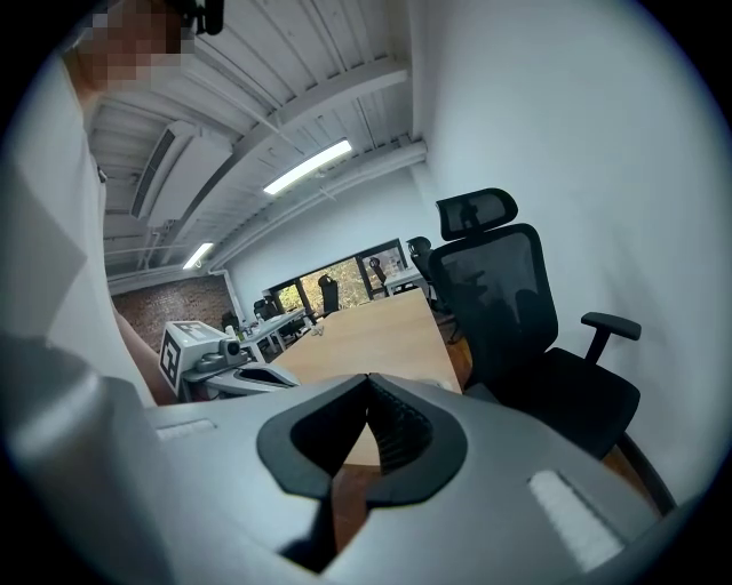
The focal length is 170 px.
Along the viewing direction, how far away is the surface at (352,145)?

It's about 7 ft away.

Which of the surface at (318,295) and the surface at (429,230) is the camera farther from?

The farther one is the surface at (318,295).

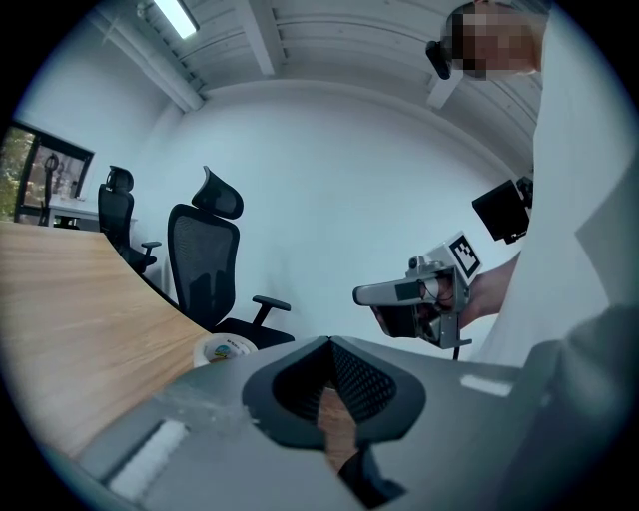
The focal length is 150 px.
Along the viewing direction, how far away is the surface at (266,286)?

It's about 3 ft away.

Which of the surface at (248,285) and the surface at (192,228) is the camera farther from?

The farther one is the surface at (248,285).

